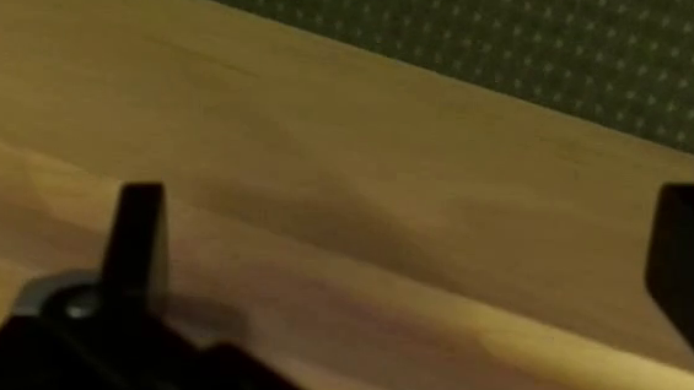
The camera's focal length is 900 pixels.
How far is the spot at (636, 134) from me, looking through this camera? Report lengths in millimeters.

918 millimeters

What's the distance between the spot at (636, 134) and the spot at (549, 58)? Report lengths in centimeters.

11.6 centimeters

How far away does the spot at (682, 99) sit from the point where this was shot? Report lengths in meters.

0.900 meters

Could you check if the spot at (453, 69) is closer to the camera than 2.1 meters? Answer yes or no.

yes

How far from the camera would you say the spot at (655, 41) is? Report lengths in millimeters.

876 millimeters

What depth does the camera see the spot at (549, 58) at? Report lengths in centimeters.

89.1 centimeters

